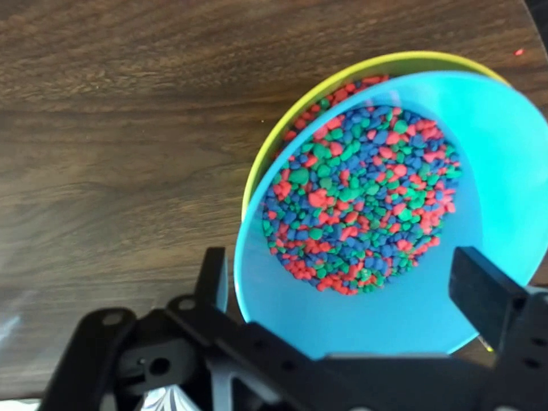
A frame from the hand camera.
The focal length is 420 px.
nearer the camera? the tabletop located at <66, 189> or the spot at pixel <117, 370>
Closer: the spot at pixel <117, 370>

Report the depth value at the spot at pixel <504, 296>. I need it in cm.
It's about 12.9 centimeters away.

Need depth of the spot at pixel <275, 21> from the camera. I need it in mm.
Depth: 250 millimeters.

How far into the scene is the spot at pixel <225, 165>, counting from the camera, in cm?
Estimated at 28.4 centimeters.

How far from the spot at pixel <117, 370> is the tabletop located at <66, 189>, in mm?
approx 218 millimeters

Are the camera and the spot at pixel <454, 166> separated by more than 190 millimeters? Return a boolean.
True

